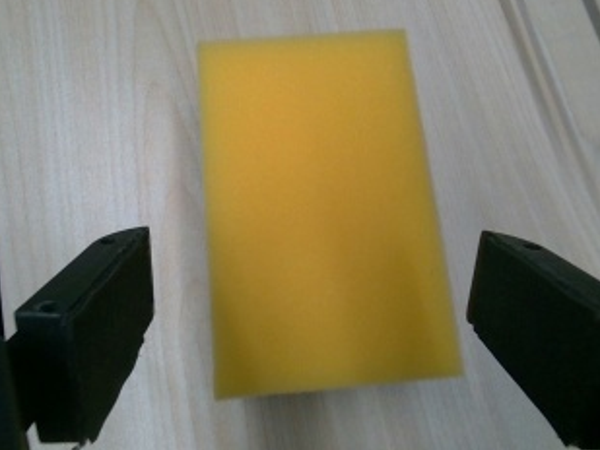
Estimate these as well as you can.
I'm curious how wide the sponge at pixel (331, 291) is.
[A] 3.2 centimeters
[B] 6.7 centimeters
B
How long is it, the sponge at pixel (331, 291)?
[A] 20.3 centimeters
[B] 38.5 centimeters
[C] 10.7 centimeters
C
